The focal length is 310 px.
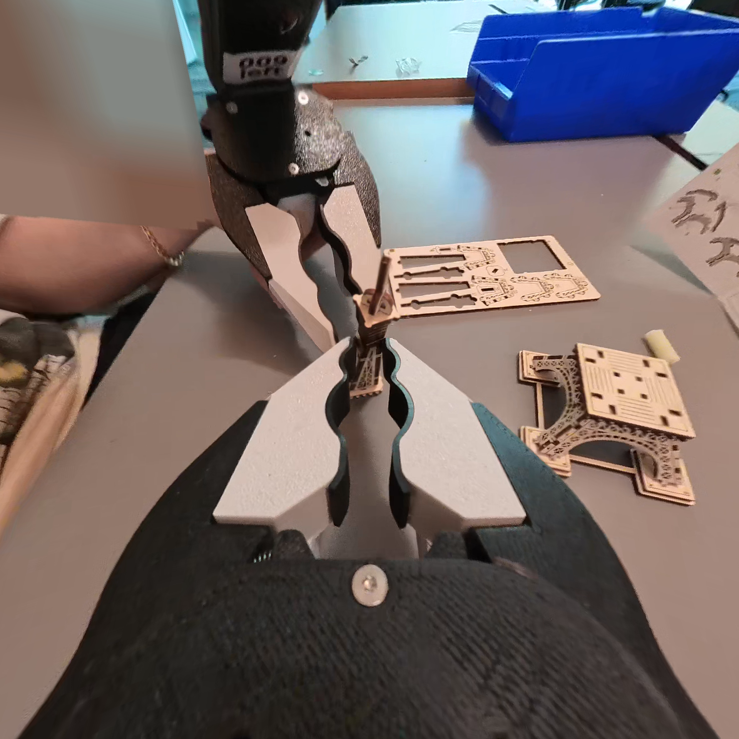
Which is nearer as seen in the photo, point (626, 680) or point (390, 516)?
point (626, 680)

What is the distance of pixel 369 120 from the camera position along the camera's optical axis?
0.51m

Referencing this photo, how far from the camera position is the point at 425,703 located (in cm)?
3.9

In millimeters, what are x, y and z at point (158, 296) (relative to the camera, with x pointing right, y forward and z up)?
(-182, 267, 63)

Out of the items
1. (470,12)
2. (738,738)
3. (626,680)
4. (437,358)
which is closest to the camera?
(626,680)

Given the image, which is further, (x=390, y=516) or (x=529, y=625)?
(x=390, y=516)

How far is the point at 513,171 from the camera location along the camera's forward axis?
1.286 ft

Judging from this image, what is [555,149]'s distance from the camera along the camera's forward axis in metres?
0.43

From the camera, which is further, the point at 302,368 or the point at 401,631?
the point at 302,368

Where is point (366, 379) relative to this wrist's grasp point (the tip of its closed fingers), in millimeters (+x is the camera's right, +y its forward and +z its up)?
(-2, 18, -20)

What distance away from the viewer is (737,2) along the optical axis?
2.02m

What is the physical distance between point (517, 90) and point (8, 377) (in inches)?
23.66

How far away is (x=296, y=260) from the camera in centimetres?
17.8

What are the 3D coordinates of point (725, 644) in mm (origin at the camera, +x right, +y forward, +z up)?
(149, 130, -115)

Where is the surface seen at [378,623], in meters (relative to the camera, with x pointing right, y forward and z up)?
(0.001, 0.045, -0.037)

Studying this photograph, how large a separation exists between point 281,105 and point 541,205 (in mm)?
293

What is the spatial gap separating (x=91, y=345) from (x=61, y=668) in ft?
0.83

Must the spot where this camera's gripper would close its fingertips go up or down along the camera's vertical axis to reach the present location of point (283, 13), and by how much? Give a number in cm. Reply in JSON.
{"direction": "up", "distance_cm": 12.6}

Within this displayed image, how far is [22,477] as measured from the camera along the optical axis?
0.652 feet

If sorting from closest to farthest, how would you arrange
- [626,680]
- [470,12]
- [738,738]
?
1. [626,680]
2. [738,738]
3. [470,12]

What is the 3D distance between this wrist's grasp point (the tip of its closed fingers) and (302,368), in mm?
83

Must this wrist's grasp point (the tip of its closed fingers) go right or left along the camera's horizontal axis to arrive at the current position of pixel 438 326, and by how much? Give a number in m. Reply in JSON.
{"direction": "right", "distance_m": 0.053}

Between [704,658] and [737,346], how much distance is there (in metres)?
0.21

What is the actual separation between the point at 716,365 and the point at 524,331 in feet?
0.41

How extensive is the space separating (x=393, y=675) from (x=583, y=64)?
58.2 centimetres

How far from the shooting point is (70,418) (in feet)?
0.76

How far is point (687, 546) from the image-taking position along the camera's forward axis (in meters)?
0.15
